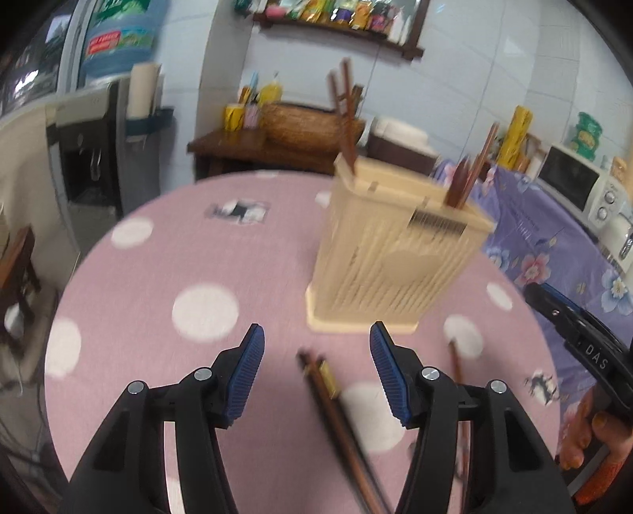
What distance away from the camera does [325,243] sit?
212 mm

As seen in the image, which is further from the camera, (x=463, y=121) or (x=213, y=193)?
(x=463, y=121)

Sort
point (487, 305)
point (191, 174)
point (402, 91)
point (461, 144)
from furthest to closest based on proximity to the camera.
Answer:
1. point (461, 144)
2. point (402, 91)
3. point (191, 174)
4. point (487, 305)

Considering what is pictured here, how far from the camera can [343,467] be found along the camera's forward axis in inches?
5.62

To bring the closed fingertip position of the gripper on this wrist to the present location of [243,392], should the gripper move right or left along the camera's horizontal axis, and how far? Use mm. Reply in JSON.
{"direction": "left", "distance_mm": 27}

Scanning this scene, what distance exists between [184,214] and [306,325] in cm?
26.7

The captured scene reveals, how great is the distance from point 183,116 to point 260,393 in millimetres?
889

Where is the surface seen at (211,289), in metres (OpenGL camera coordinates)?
(-0.118, -0.027, -0.253)

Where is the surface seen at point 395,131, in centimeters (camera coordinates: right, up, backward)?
(23.2, 40.0, -62.1)

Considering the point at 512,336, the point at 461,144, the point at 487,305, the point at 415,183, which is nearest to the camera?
the point at 415,183

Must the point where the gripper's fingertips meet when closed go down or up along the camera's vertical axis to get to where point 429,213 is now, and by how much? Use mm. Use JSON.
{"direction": "up", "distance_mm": 72}

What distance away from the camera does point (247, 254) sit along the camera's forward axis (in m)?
0.31

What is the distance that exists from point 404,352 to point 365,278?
0.373ft

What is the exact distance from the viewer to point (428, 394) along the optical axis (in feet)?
0.22

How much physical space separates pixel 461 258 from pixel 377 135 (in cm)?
61.8

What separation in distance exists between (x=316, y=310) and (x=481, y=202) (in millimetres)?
830

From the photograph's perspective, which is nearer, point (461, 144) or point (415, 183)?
point (415, 183)

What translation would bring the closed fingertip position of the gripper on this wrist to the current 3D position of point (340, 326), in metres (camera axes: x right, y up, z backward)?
(0.024, -0.030, -0.117)

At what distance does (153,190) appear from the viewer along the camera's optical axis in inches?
30.55

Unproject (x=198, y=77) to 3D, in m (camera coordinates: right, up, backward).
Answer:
(-0.399, 0.629, -0.554)

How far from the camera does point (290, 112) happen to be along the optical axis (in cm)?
64.1

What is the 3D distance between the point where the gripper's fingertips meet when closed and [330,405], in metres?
0.10

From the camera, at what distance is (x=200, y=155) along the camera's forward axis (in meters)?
0.75

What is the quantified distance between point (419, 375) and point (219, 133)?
992 millimetres

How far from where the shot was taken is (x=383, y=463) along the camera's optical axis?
148 mm

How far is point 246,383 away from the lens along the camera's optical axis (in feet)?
0.27

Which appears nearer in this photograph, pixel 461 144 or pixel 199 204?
pixel 199 204
